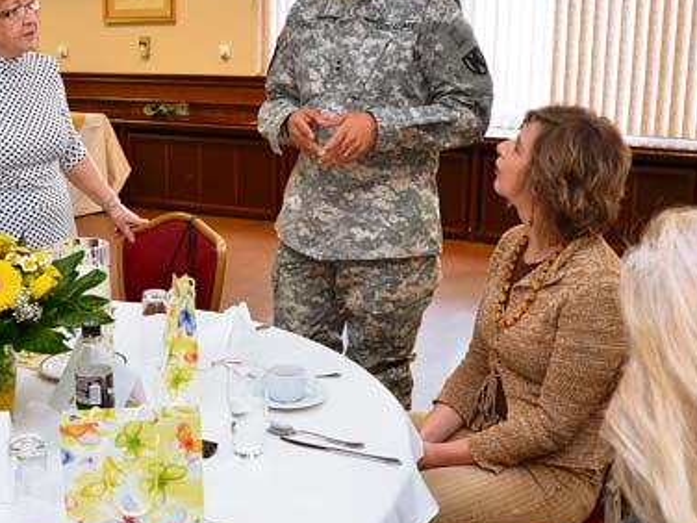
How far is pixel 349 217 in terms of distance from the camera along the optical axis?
2.80 m

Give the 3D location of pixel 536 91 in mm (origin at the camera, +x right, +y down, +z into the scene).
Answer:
(1266, -1150, 6640)

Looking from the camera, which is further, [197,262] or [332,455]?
[197,262]

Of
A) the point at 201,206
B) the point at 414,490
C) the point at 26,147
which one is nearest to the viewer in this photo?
the point at 414,490

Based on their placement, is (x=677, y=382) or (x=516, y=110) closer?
(x=677, y=382)

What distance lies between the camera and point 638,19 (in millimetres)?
6145

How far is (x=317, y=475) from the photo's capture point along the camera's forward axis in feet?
5.05

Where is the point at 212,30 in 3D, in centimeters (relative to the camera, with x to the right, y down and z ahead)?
(-111, -188, 774)

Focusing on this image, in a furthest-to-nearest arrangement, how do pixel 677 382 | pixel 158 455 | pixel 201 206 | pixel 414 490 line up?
pixel 201 206 > pixel 414 490 > pixel 158 455 > pixel 677 382

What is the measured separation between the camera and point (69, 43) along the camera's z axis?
27.7 ft

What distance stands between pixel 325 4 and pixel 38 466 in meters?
1.89

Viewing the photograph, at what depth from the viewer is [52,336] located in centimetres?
160

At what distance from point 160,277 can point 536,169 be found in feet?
4.52

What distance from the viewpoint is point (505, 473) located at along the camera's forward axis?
198cm

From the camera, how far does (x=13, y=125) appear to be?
105 inches

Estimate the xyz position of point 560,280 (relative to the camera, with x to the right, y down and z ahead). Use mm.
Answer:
(427, 39, 1991)

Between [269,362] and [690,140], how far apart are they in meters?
4.87

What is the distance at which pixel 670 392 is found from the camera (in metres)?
0.88

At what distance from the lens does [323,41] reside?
2866mm

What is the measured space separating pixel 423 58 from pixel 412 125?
0.76 feet

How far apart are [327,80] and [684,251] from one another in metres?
2.03

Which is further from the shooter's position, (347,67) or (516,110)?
(516,110)

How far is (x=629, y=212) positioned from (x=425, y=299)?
150 inches
